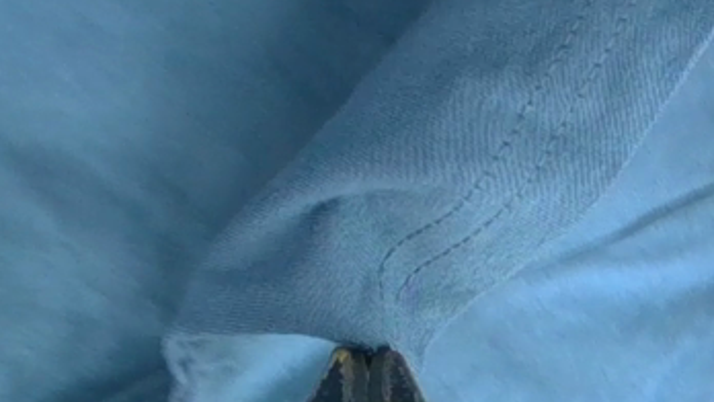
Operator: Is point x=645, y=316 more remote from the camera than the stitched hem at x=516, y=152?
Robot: Yes
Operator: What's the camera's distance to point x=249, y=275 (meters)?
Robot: Roughly 0.16 meters
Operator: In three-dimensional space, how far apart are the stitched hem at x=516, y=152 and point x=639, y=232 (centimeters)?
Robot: Roughly 8 centimeters
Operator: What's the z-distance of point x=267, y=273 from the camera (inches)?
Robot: Roughly 6 inches
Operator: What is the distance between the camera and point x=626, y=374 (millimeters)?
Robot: Roughly 227 millimeters
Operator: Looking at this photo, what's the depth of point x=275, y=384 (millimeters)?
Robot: Roughly 191 millimeters
